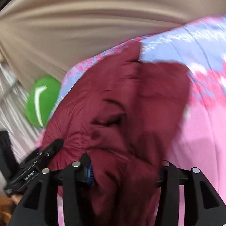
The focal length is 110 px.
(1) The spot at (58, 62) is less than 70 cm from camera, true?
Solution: Yes
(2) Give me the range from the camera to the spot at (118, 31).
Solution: About 36.6 cm
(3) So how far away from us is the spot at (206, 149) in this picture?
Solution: About 8.5 cm
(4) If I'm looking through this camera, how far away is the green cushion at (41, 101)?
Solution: About 61.3 cm
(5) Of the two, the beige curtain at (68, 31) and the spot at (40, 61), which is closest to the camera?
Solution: The beige curtain at (68, 31)
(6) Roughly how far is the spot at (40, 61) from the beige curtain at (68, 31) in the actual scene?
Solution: About 30.9 cm
